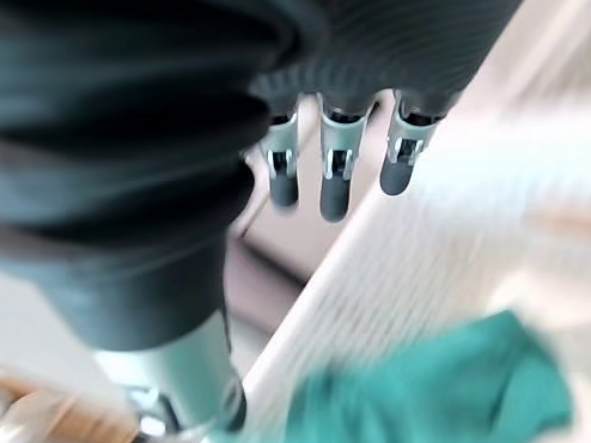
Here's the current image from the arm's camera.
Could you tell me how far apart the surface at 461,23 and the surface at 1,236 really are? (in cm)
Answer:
Somewhere around 8.9 centimetres.
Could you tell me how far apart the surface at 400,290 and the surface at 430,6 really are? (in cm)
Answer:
Somewhere around 20.7 centimetres.
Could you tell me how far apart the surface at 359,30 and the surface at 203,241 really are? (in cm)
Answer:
Somewhere around 4.9 centimetres.
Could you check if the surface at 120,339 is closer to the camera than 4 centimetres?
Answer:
Nope
